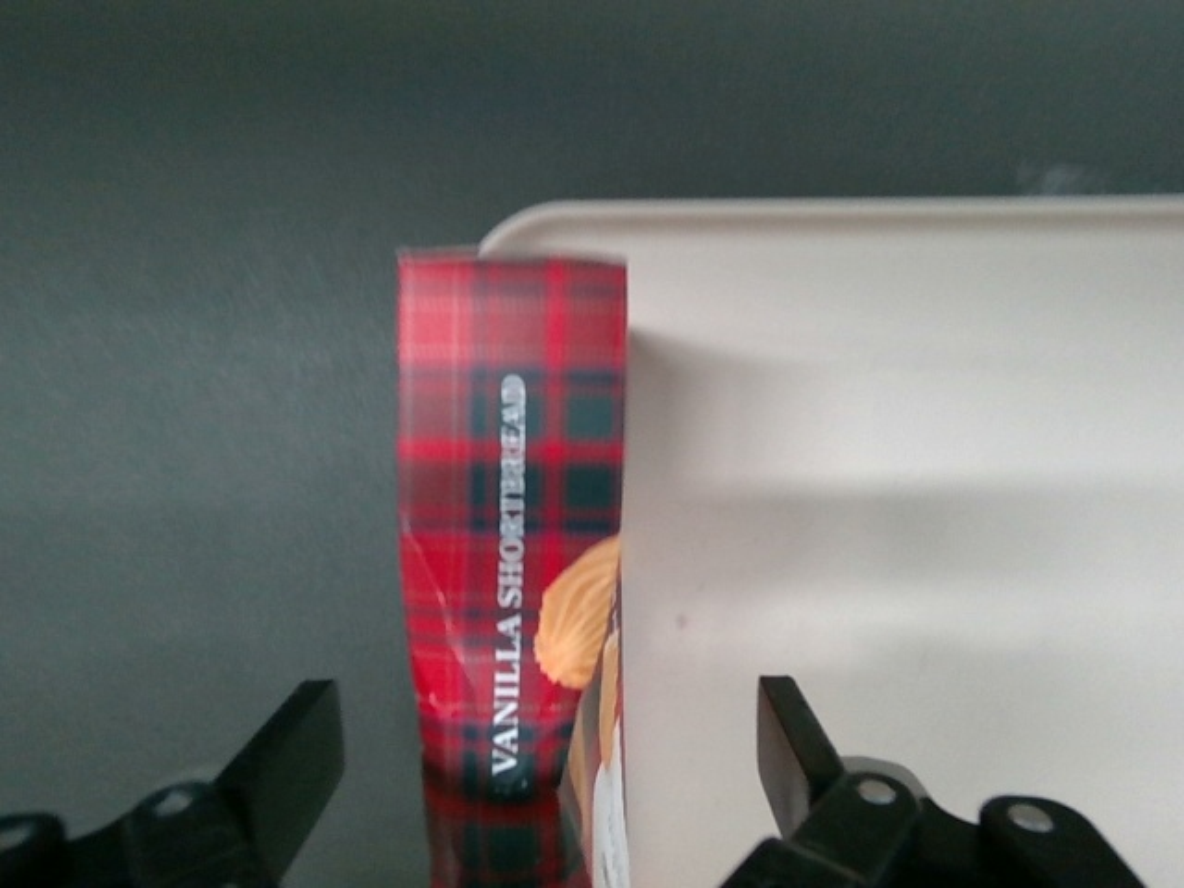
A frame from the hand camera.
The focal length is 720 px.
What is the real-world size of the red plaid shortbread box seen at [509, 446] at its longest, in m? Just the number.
0.092
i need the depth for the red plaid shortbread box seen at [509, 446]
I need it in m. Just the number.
0.122
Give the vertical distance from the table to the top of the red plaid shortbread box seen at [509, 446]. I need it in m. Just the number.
0.116
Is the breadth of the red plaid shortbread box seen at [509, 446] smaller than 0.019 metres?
No.
